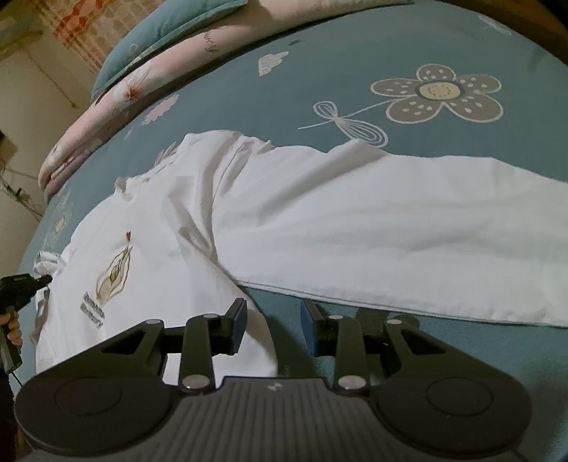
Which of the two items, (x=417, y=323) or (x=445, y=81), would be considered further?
(x=445, y=81)

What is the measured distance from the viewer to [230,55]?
63.7 cm

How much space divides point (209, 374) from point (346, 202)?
0.487ft

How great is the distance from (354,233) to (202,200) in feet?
0.555

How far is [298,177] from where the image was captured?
0.673 ft

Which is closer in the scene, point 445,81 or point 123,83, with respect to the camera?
point 445,81

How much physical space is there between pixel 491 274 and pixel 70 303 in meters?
0.509

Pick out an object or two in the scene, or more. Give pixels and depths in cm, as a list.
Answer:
- shirt [319,220]: 18.1 cm
- bedsheet [355,89]: 27.4 cm
- pink floral quilt [117,92]: 69.3 cm

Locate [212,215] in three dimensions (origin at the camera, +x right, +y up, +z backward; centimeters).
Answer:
(-6.1, 2.8, -24.7)

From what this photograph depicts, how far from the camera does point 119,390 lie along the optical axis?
0.154 feet

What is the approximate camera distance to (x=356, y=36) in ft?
1.214

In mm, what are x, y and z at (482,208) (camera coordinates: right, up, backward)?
(125, 22, -123)

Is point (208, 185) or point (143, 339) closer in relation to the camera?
point (143, 339)

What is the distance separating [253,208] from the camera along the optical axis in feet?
0.698

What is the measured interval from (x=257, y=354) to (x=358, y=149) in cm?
16.8

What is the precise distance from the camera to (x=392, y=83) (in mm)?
250

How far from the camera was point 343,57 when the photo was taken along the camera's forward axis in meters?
0.337

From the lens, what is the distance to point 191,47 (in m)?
0.583
